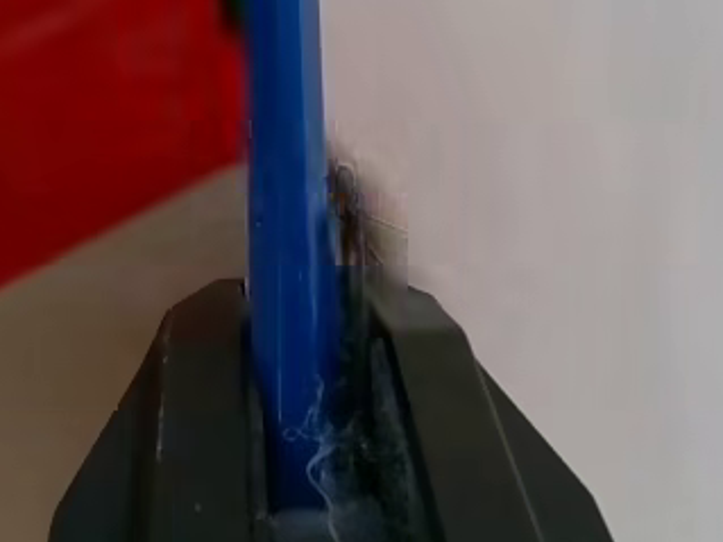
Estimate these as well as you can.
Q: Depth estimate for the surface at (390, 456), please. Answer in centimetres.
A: It's 7.1 cm away.
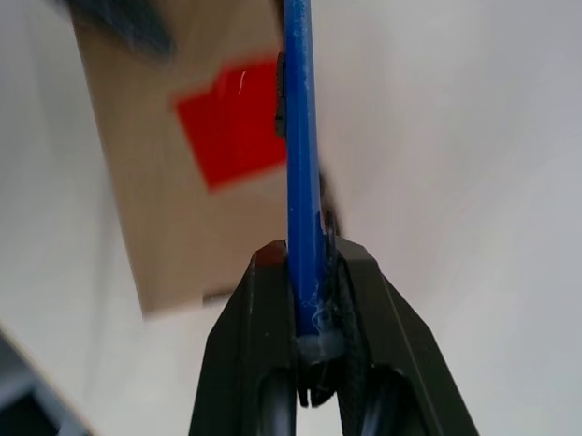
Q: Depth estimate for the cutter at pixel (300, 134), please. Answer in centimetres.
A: It's 8.0 cm away.
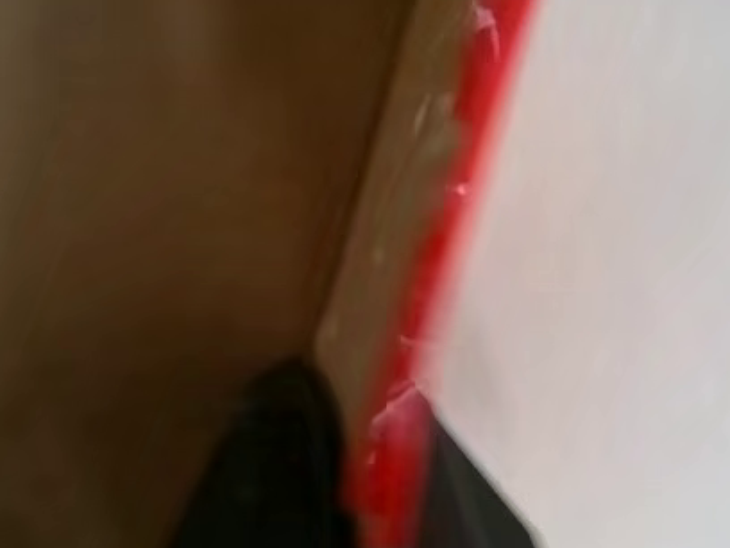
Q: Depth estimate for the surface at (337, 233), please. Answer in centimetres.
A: It's 9.6 cm away.
